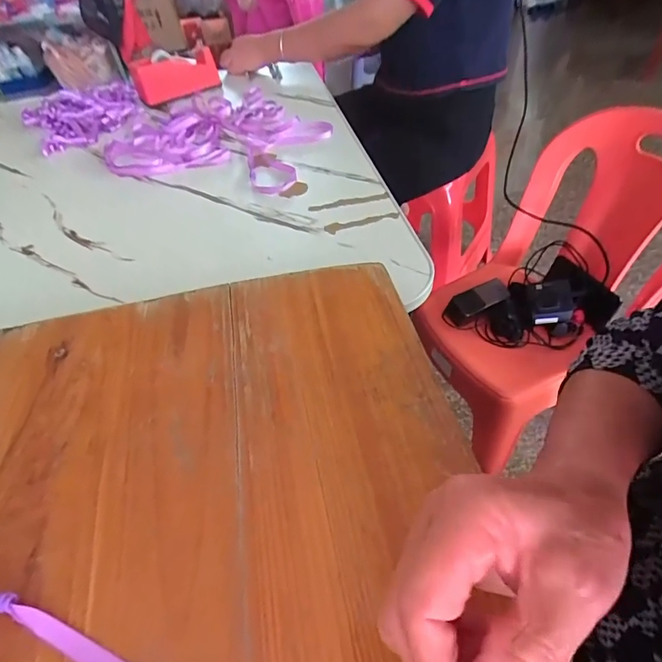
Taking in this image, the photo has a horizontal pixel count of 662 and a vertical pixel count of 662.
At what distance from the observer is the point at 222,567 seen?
235 millimetres

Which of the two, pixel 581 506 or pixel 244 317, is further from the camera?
pixel 244 317

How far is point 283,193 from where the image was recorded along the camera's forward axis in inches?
23.07

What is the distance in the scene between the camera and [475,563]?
0.153 m

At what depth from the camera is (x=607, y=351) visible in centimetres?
30.1

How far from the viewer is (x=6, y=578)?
0.240m

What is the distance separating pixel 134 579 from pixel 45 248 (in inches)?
17.89

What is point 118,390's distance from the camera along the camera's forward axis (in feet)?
1.052

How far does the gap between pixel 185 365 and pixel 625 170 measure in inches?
32.54

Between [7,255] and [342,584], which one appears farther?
[7,255]

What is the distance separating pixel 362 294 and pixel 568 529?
0.782 ft

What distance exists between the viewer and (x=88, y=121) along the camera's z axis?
782mm

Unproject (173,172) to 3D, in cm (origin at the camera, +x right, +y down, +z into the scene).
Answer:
(-23.0, -23.1, 63.5)

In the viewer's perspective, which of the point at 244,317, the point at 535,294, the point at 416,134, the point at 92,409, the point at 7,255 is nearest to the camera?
the point at 92,409

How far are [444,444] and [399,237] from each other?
10.83 inches

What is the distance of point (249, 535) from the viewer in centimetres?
24.5

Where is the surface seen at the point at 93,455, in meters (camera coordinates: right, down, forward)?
(-0.155, 0.081, 0.284)

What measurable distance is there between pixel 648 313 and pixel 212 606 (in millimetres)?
328

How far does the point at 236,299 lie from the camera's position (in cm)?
37.5

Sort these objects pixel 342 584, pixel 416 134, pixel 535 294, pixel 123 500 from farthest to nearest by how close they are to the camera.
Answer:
pixel 416 134 → pixel 535 294 → pixel 123 500 → pixel 342 584

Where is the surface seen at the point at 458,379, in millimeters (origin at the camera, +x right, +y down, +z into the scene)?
(259, 99, 882)

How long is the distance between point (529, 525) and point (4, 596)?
0.847 ft

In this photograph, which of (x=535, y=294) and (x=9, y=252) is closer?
(x=9, y=252)
